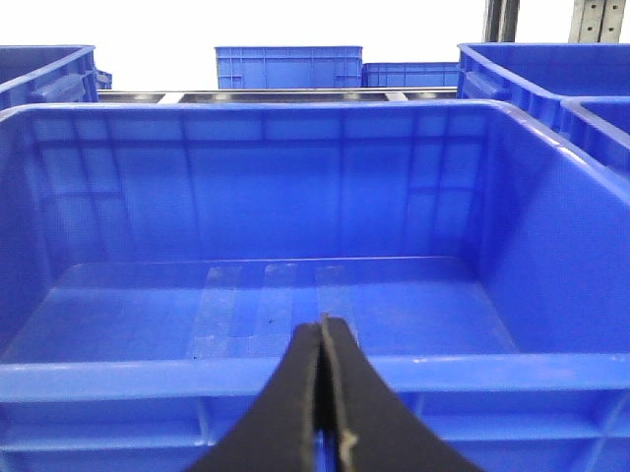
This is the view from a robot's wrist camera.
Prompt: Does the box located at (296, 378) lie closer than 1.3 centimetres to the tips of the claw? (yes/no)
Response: No

